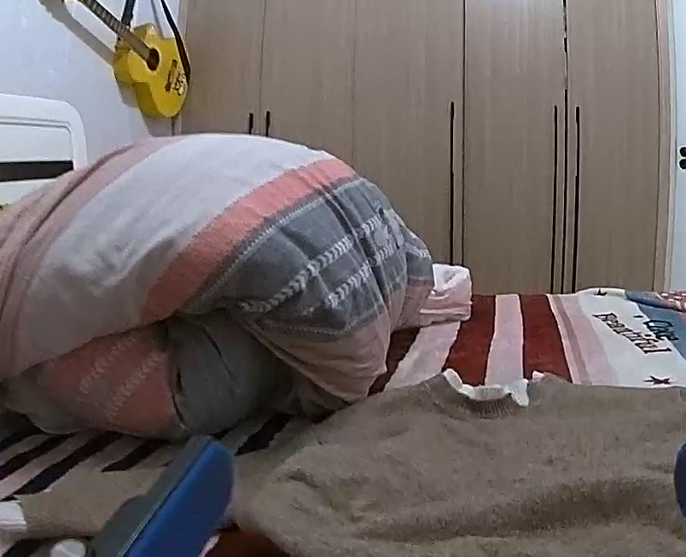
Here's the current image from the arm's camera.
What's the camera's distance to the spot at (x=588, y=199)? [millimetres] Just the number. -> 1812
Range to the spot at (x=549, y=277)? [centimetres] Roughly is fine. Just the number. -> 190
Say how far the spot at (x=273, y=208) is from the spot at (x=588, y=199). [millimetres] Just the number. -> 1630
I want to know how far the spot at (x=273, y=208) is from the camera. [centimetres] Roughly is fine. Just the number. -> 54
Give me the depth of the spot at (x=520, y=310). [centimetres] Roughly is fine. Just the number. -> 110
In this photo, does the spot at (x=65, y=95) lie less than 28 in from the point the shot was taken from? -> No
